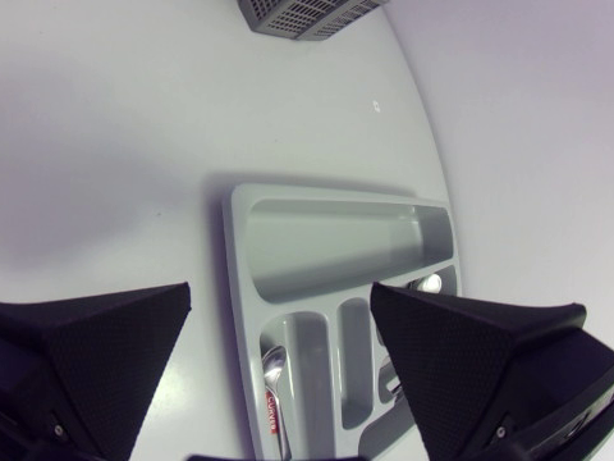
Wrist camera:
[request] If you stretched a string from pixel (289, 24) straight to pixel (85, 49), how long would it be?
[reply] 0.22 m
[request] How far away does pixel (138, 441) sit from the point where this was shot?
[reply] 0.13 m
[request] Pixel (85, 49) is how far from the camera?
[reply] 0.14 m
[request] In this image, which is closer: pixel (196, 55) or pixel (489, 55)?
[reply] Pixel (196, 55)
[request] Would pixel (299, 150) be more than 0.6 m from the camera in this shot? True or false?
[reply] False
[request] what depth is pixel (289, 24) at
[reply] 0.27 m
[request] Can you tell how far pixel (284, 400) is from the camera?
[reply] 0.22 m
